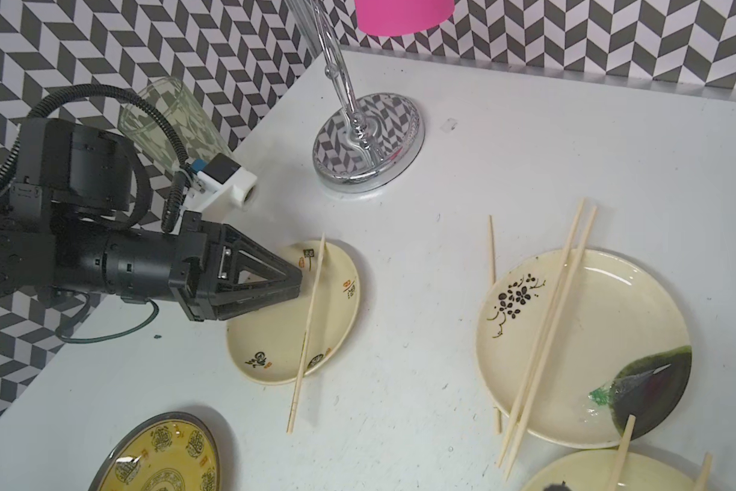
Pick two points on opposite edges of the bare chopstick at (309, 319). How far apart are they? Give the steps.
Actual size ~ 19.6 cm
Endpoints: (290, 432), (324, 237)
Apparent size = sqrt((324 - 290)**2 + (432 - 237)**2) = 198 px
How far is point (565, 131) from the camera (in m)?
0.446
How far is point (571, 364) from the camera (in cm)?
31.9
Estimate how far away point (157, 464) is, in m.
0.386
